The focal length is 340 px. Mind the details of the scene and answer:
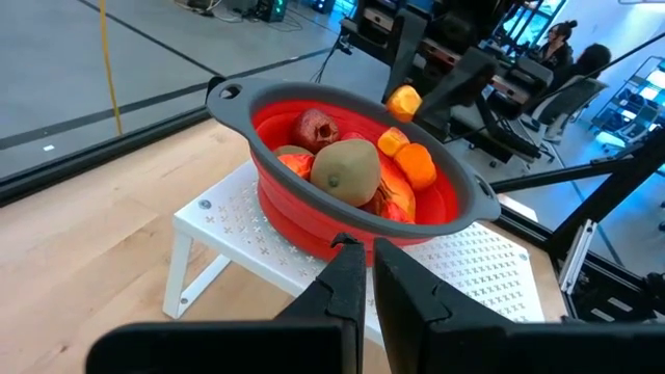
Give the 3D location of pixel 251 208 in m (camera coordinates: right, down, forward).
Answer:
(-0.069, 0.014, 0.278)

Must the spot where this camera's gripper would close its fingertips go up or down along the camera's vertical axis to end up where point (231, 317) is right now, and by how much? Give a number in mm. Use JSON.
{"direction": "down", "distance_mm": 110}

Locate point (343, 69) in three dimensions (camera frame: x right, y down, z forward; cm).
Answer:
(9.2, -138.8, 383.7)

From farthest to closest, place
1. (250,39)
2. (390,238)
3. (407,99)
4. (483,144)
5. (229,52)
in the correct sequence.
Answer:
(250,39) > (229,52) > (483,144) > (407,99) > (390,238)

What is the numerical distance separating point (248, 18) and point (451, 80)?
4.704 meters

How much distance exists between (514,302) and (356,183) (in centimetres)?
20.7

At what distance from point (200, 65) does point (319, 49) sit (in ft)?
6.715

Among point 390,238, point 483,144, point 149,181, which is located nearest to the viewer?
point 390,238

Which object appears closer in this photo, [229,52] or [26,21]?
[26,21]

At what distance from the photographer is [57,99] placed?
1.779 m

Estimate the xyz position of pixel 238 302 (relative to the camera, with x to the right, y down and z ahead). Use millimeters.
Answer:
(-103, 119, 356)

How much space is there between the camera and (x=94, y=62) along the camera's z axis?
219.2 cm

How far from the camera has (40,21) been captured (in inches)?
91.91

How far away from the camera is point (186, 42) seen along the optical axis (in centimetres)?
300.0

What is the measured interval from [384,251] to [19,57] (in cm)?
272.8

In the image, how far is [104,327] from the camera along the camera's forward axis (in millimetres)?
292

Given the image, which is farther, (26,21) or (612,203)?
(26,21)

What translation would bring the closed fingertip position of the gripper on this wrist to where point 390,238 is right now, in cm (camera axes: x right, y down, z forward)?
(2.3, 1.0, 9.3)

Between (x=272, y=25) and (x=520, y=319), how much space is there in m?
4.853

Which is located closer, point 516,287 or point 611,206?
point 516,287

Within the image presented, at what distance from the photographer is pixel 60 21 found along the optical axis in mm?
2443

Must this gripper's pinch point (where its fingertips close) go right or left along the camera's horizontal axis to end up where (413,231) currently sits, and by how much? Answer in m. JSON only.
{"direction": "right", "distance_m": 0.035}

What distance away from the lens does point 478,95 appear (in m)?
0.307

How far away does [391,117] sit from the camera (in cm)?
34.3

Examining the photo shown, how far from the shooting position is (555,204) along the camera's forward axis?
9.443 ft

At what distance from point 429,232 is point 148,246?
1.027 feet

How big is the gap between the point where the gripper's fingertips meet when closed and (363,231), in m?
0.091
